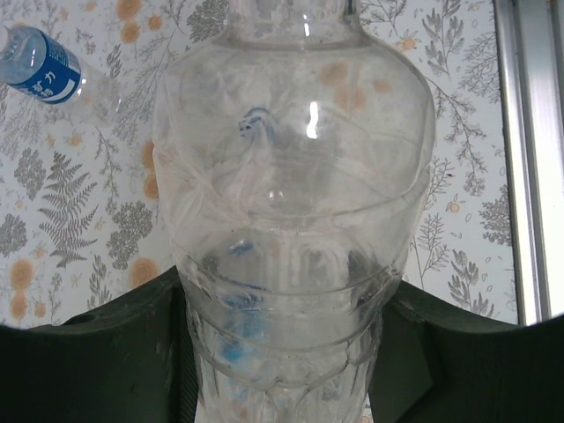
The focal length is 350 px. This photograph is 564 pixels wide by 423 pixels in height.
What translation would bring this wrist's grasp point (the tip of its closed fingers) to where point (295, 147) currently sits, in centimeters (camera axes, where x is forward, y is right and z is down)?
(18.7, 1.5, -8.2)

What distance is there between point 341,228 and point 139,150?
0.27 meters

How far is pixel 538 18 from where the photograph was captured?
0.32 m

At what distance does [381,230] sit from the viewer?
32.8cm

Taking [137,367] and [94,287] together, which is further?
[94,287]

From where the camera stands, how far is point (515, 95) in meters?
0.31

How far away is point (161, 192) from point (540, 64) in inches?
15.78

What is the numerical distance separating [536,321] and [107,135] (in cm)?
50.5

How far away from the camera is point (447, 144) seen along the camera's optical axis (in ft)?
1.07

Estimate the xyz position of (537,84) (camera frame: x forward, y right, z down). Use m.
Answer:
(0.309, 0.234, -0.116)

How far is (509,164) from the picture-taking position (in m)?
0.31

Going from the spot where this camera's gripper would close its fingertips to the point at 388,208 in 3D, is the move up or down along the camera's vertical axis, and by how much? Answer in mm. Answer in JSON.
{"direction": "up", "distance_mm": 22}

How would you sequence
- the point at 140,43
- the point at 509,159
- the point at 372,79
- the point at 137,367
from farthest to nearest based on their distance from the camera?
the point at 140,43 > the point at 372,79 > the point at 509,159 > the point at 137,367

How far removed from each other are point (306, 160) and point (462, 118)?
0.499 ft

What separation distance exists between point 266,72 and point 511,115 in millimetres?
235

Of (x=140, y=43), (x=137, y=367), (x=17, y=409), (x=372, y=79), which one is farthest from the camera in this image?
(x=140, y=43)

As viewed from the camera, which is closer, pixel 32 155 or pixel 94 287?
pixel 94 287

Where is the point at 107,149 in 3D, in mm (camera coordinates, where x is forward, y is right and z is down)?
(441, -220, -81)

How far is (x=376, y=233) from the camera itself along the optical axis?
1.075ft

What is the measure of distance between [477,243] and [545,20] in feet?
0.70

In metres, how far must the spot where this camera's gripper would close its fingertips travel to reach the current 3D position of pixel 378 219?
0.20

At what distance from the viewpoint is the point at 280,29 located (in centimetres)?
36.1

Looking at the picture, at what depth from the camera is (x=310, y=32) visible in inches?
14.15

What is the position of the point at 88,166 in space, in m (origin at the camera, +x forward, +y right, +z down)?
(0.447, -0.248, -0.059)

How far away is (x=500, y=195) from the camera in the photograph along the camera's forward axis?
30.7 centimetres

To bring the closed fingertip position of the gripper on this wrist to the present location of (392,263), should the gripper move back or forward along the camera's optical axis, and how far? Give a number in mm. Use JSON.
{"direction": "forward", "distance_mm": 176}

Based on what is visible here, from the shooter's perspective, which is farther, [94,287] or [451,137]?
[94,287]
